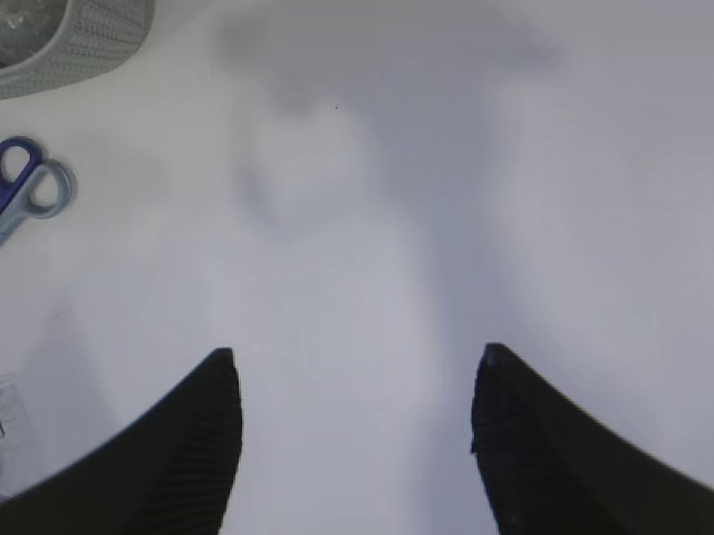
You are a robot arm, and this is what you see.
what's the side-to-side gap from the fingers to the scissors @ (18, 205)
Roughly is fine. That's 0.20 m to the left.
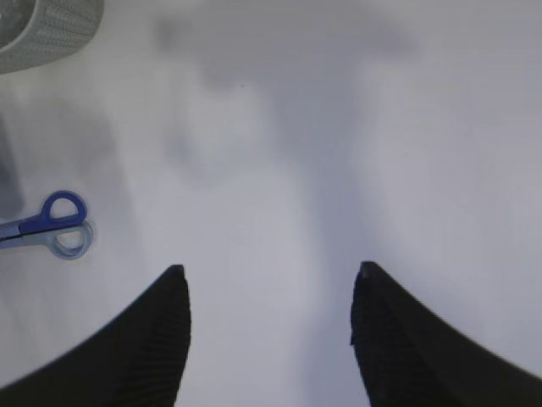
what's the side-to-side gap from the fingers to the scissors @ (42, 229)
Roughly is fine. That's 0.17 m to the left.
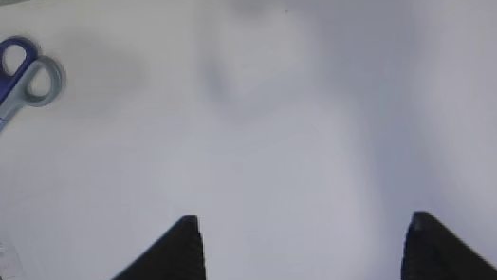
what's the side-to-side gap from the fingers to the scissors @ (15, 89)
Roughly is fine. That's 0.20 m to the left.
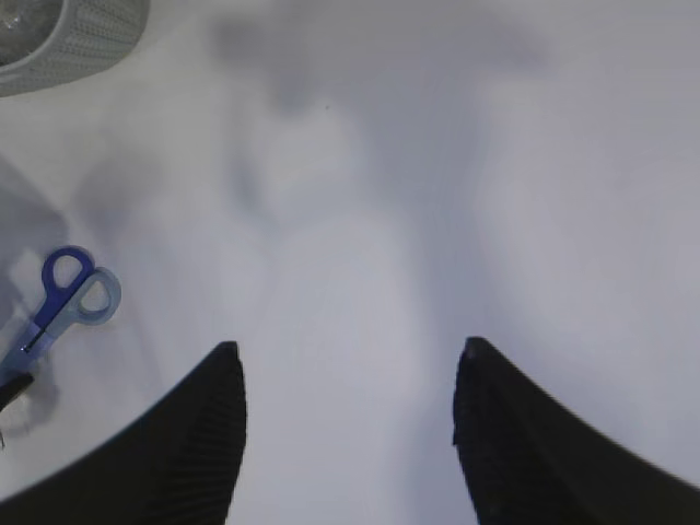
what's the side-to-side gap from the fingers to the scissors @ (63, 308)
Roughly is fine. That's 0.17 m to the left.
